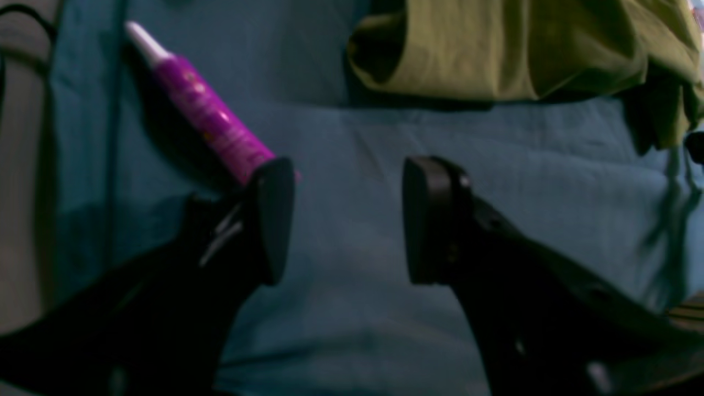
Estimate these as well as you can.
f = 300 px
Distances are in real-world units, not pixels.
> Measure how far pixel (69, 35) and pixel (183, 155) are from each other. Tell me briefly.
I'd say 5.6 centimetres.
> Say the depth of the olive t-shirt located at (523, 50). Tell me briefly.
The depth is 19.4 centimetres.
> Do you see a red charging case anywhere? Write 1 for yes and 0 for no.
0
